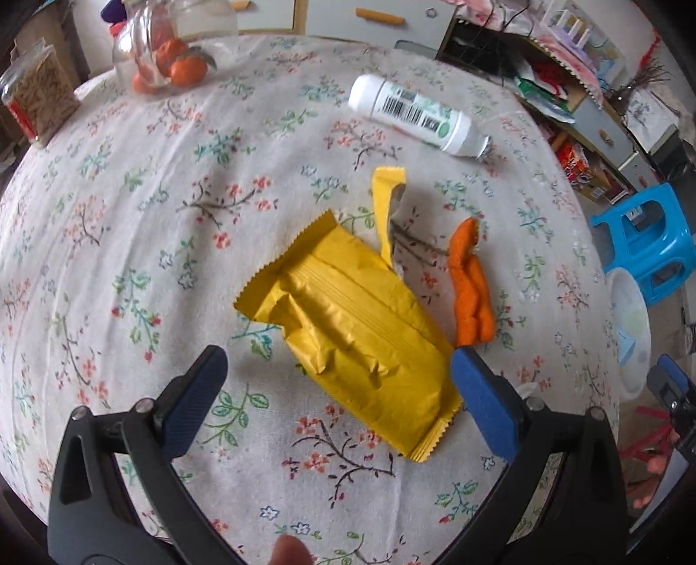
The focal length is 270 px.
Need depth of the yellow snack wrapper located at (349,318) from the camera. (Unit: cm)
11.5 centimeters
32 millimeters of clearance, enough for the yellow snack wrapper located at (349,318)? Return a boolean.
false
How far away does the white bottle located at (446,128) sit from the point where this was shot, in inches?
6.4 inches
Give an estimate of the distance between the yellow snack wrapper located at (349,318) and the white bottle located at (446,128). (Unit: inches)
6.0 inches
